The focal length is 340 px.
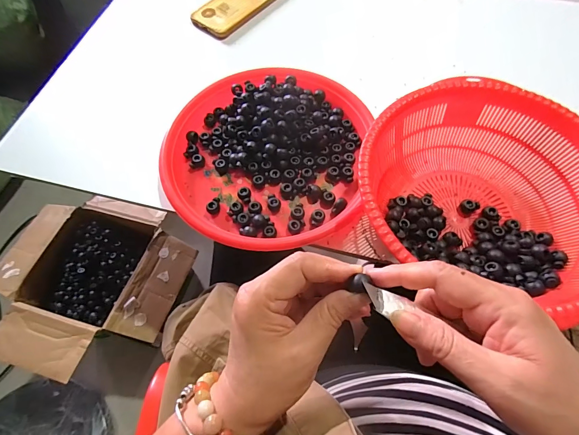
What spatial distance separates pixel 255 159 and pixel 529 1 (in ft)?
1.607

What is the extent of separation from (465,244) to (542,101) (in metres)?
0.157

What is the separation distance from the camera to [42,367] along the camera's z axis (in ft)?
1.704

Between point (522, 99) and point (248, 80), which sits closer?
point (522, 99)

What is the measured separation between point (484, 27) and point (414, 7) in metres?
0.109

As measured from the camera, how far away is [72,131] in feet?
1.694

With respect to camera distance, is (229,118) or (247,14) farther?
(247,14)

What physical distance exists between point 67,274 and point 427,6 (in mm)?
756

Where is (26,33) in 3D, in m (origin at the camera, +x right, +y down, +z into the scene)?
(-0.658, -0.460, 0.846)

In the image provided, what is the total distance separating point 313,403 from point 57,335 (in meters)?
0.487

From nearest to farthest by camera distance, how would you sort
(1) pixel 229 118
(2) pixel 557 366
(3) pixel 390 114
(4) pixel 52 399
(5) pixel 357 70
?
1. (2) pixel 557 366
2. (3) pixel 390 114
3. (1) pixel 229 118
4. (5) pixel 357 70
5. (4) pixel 52 399

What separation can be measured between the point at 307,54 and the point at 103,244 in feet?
1.663

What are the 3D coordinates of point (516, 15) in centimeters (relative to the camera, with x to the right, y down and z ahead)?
(33.8, -30.1, 50.5)

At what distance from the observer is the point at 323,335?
0.207m

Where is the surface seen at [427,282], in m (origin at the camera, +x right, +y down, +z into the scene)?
(0.079, 0.037, 0.194)

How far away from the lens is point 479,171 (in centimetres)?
39.2

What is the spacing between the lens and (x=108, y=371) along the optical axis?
2.543 feet

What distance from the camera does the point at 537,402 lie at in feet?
0.503

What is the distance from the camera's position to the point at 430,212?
35.7 centimetres

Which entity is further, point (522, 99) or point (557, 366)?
point (522, 99)

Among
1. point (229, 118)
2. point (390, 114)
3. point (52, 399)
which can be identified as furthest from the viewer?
point (52, 399)

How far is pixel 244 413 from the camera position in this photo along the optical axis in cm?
20.0

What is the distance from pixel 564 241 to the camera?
328mm
